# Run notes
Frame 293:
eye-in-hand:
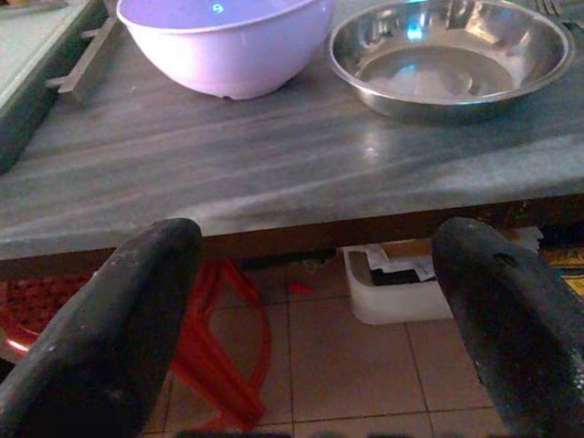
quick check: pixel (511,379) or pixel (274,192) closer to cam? Of pixel (511,379) and pixel (274,192), nearest the camera position is pixel (511,379).
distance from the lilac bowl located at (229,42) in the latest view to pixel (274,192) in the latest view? Between the lilac bowl located at (229,42) in the latest view and pixel (274,192) in the latest view, the distance is 8.2 centimetres.
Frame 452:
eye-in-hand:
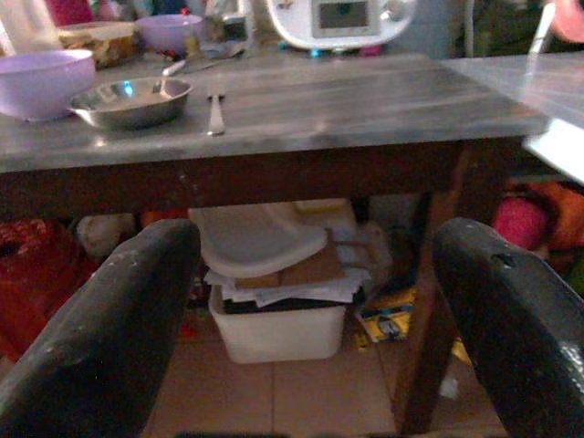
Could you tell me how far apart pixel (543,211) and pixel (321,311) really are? Pixel (321,311) lies at a distance from pixel (543,211) of about 58.1 centimetres.
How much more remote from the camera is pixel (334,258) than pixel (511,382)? The camera's distance to pixel (334,258) is greater than its distance to pixel (511,382) by 82.6 centimetres.
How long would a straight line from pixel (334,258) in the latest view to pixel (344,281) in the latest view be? Between pixel (334,258) in the latest view and pixel (344,281) in the latest view, the distance is 7.7 centimetres.
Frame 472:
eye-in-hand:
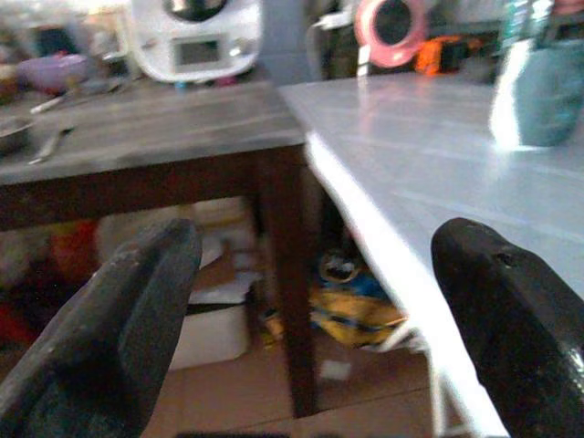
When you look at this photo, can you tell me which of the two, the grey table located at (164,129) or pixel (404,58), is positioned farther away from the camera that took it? Comparing the grey table located at (164,129) with pixel (404,58), the object at greater depth is pixel (404,58).
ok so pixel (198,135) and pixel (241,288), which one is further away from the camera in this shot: Between pixel (198,135) and pixel (241,288), the one lying at greater depth is pixel (241,288).
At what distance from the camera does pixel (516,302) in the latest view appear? Looking through the camera, pixel (516,302) in the latest view is about 6.5 centimetres away.
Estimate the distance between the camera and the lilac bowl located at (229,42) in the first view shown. The camera depth at the lilac bowl located at (229,42) in the first view shown is 19.2 centimetres.
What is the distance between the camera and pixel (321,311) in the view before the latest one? From where the picture was taken, pixel (321,311) in the view before the latest one is about 83.0 centimetres away.
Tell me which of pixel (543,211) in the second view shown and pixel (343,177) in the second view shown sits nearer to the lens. When pixel (543,211) in the second view shown and pixel (343,177) in the second view shown are compared by distance to the camera, the closer is pixel (343,177) in the second view shown.
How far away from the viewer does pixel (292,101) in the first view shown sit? The distance between the camera and pixel (292,101) in the first view shown comes out to 24.5 centimetres.
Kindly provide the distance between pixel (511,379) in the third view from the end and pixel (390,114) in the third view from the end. distance from pixel (511,379) in the third view from the end to pixel (390,114) in the third view from the end is roughly 17.2 centimetres
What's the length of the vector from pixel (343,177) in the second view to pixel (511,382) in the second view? From pixel (343,177) in the second view to pixel (511,382) in the second view it is 36.1 centimetres.
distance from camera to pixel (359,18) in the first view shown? The camera depth at pixel (359,18) in the first view shown is 25.3 centimetres.
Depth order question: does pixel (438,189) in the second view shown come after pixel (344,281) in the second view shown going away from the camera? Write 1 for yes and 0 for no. 0
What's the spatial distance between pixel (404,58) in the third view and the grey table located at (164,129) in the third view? Taking depth into account, pixel (404,58) in the third view and the grey table located at (164,129) in the third view are 51.0 centimetres apart.
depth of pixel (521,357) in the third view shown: The camera sees pixel (521,357) in the third view shown at a depth of 6.4 centimetres.
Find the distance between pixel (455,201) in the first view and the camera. Measured from the camera, pixel (455,201) in the first view is 18.7 centimetres away.
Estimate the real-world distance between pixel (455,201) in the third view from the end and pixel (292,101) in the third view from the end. The actual distance between pixel (455,201) in the third view from the end and pixel (292,101) in the third view from the end is close to 12.3 centimetres.
